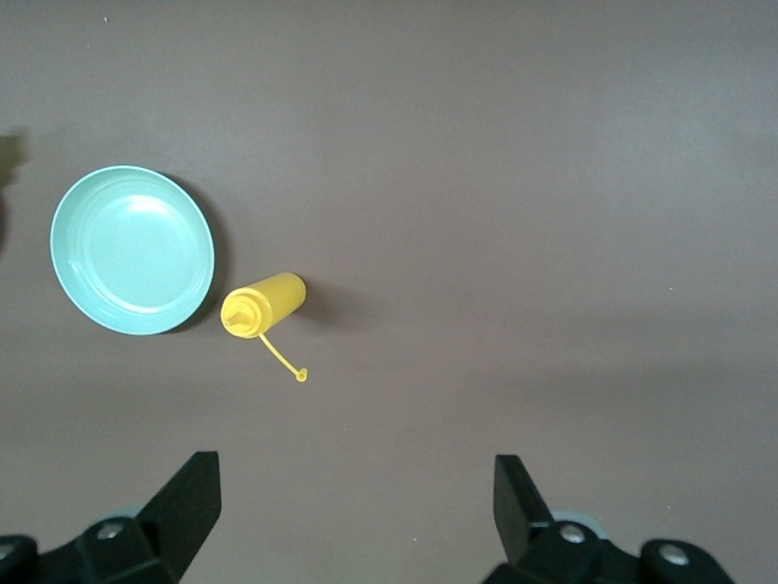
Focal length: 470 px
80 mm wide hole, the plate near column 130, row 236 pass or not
No.
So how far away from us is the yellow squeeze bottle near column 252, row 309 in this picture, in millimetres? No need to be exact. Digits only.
424
